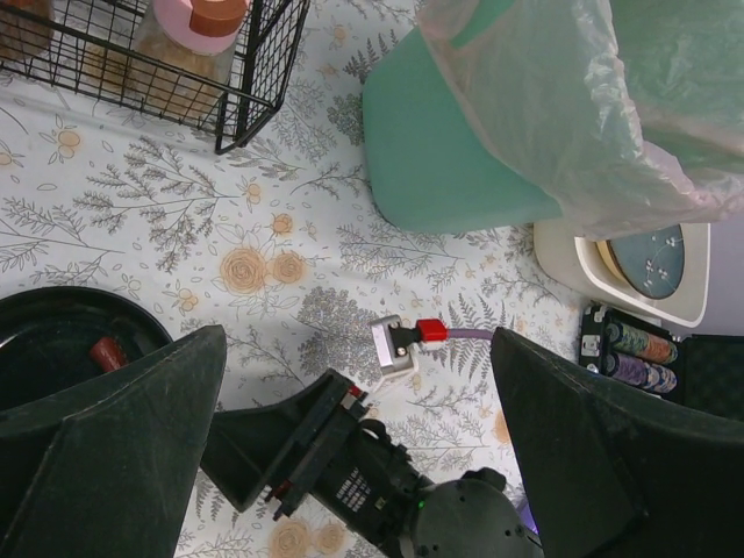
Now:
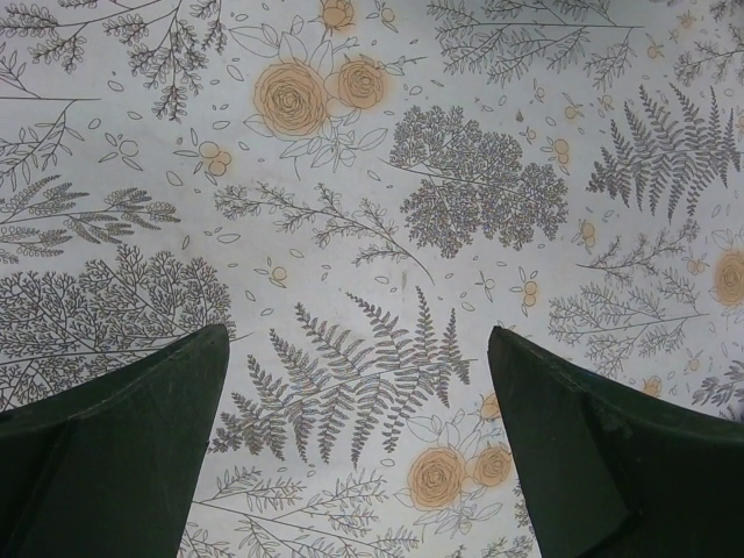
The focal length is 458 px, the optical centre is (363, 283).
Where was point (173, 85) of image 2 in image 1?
[173, 251]
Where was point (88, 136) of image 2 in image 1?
[110, 274]
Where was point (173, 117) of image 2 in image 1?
[168, 271]
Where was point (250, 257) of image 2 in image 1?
hidden
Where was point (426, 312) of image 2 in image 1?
hidden
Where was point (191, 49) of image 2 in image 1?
[189, 232]
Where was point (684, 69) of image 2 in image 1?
[486, 287]
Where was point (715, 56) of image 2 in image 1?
[505, 282]
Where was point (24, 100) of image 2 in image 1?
[78, 246]
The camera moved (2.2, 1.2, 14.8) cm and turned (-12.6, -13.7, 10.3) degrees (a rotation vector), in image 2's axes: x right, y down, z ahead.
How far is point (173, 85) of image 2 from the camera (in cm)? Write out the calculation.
Same point in image 1: (173, 251)
Lens distortion: small
Corrected for the turn = (173, 251) rotated by (12.6, 13.7, -10.3) degrees = (276, 177)
Disparity in x = 276 − 173 = 103 px
Pixels from centre = 276 − 363 = -87 px
Depth = (focal length × move right − pixels from centre × move ahead) / disparity = (458 × 2.2 − (-87) × 14.8) / 103 = (1007.6 − (-1287.6)) / 103 = 2295.2 / 103 = 22.3 cm
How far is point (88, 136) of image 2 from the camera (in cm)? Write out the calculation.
Same point in image 1: (110, 274)
Lens distortion: small
Corrected for the turn = (110, 274) rotated by (12.6, 13.7, -10.3) degrees = (229, 210)
Disparity in x = 229 − 88 = 141 px
Pixels from centre = 229 − 363 = -134 px
Depth = (focal length × move right − pixels from centre × move ahead) / disparity = (458 × 2.2 − (-134) × 14.8) / 141 = (1007.6 − (-1983.2)) / 141 = 2990.8 / 141 = 21.2 cm
